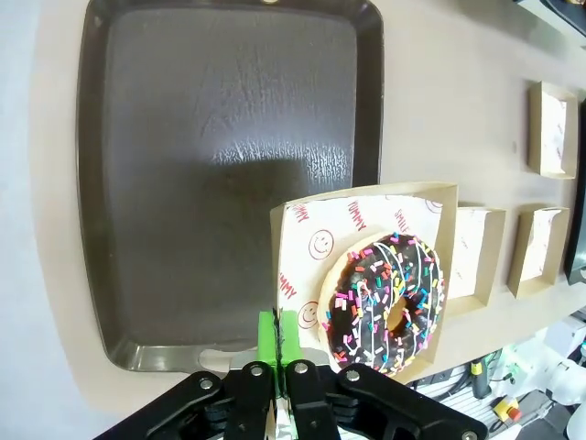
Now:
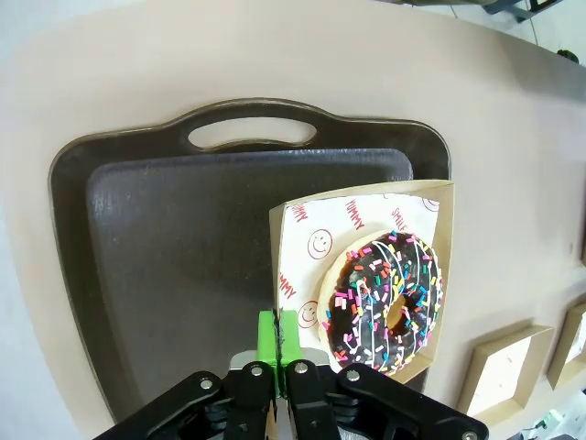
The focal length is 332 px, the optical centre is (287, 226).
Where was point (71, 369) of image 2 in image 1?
[52, 185]
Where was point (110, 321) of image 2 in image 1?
[100, 129]
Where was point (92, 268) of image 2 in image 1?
[97, 80]
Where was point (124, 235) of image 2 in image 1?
[130, 55]
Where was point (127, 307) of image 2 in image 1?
[119, 115]
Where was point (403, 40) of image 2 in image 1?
out of view
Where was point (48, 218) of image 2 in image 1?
[71, 45]
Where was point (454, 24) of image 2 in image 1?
out of view
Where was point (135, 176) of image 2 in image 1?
[148, 15]
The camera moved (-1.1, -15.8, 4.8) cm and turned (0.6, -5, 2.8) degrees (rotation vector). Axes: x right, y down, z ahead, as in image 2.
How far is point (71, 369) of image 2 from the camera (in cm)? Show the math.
Same point in image 1: (52, 185)
Lens distortion: too large to triangulate
Estimated depth ≈ 23.8 cm
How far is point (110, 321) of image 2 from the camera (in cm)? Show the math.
Same point in image 1: (100, 129)
Lens distortion: too large to triangulate
Estimated depth ≈ 23.7 cm
